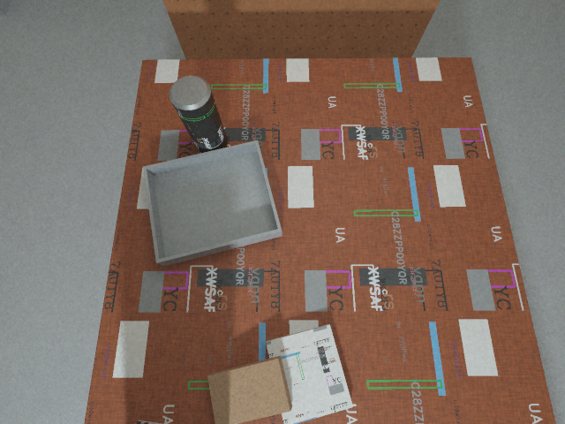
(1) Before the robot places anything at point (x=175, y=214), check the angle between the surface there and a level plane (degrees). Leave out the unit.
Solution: 0
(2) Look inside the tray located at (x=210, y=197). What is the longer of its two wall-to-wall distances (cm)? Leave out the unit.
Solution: 17.1
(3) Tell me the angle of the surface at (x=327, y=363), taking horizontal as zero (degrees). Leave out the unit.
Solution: 0
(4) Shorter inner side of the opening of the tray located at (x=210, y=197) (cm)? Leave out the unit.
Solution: 14.2
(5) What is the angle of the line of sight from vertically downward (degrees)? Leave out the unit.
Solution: 17
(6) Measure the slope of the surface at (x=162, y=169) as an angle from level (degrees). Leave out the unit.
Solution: 86
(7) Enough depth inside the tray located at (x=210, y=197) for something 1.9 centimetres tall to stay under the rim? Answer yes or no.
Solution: yes
